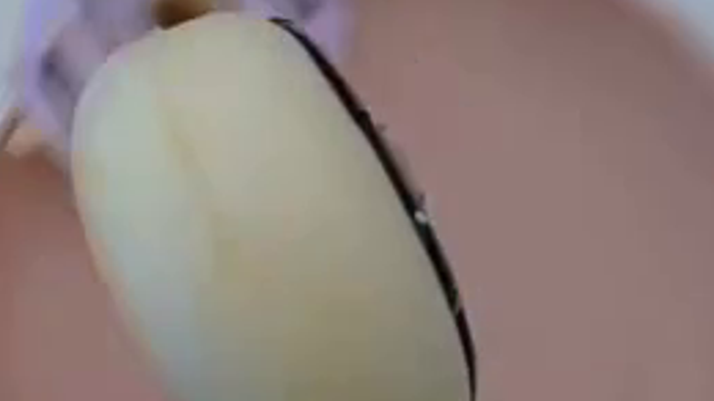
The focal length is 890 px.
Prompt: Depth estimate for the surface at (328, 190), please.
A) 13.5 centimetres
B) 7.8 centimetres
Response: B

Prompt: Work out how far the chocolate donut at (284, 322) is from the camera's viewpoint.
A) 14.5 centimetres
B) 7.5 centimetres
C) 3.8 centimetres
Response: B

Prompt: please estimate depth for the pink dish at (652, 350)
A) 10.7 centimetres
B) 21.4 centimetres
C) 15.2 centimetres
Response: B

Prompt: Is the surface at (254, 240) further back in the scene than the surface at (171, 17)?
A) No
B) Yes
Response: A

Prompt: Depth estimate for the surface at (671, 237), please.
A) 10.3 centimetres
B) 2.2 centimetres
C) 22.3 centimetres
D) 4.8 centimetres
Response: C

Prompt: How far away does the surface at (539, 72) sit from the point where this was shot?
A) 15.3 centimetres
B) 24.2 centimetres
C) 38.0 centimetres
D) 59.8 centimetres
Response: B

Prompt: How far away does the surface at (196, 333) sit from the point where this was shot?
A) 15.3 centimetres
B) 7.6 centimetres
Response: B

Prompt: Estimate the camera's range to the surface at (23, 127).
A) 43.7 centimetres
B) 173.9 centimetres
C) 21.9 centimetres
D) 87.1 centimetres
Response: C

